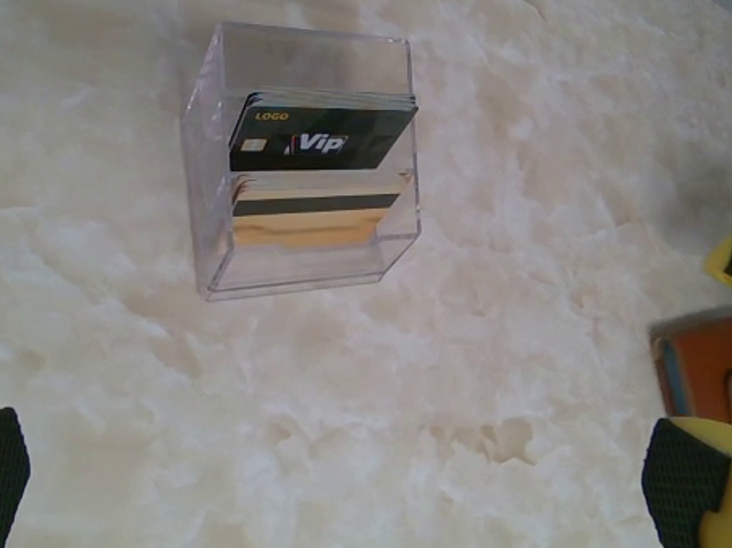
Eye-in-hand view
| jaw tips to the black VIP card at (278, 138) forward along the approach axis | 8.4 in |
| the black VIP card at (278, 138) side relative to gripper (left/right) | left |
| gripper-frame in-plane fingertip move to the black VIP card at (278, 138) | 1.0 in left, then 1.1 in down |
